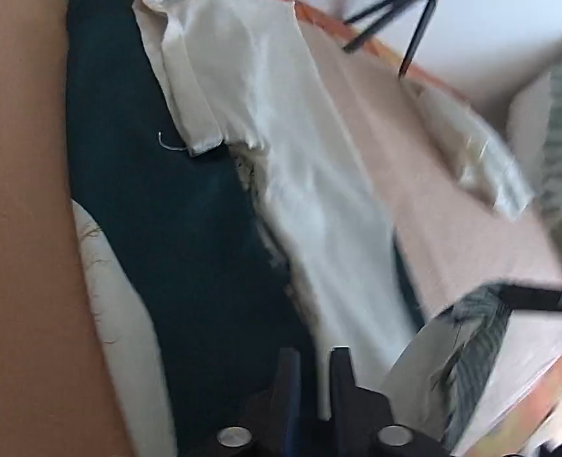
[request] Which is closer to the camera if you compare point (463, 86) and point (483, 35)? Format: JSON
[reply] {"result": "point (483, 35)"}
[request] Point (529, 277) is how far from point (532, 53), in inches? Format: JSON
[reply] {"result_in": 23.1}
[request] Need to know how much deeper point (529, 277) is than point (1, 64). (in inches) Format: JSON
[reply] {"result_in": 11.8}
[request] is point (263, 164) nearer to camera compared to point (518, 447)
Format: JSON
[reply] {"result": true}
[request] Report the depth value at point (532, 53). (in inches) Format: JSON
[reply] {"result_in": 28.7}
